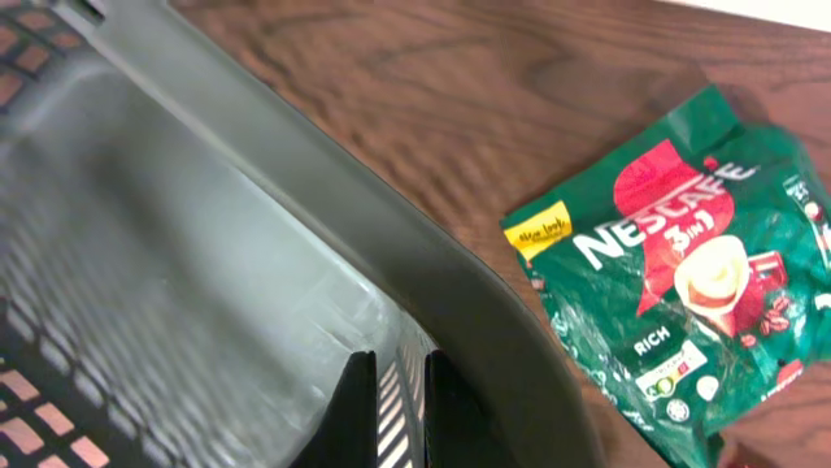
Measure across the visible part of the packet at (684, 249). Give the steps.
Real span: about 20.4 cm
Edges: (619, 147), (775, 391)
Apparent span = sqrt((775 - 619)^2 + (391 - 147)^2) = 290 px
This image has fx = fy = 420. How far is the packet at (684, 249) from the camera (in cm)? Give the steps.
Distance from the camera = focal length * real span / apparent span = 420 * 20.4 / 290 = 29.5 cm
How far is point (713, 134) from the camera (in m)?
0.322
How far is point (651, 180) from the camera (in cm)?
32.4
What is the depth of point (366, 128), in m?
0.368
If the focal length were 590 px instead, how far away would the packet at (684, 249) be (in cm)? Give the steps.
Distance from the camera = focal length * real span / apparent span = 590 * 20.4 / 290 = 41.5 cm
